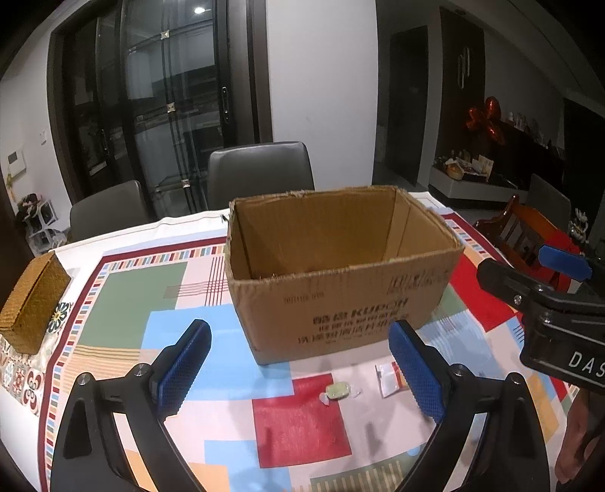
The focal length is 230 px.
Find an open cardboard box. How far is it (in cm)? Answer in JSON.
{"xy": [340, 303], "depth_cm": 19.8}
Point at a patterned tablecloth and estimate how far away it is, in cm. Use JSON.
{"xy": [125, 303], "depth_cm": 33.4}
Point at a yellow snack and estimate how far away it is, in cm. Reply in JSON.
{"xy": [390, 375], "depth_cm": 23.2}
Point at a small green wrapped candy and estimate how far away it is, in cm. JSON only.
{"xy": [337, 391], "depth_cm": 22.4}
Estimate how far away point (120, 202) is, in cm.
57.7
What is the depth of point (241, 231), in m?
0.294
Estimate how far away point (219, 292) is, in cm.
35.7
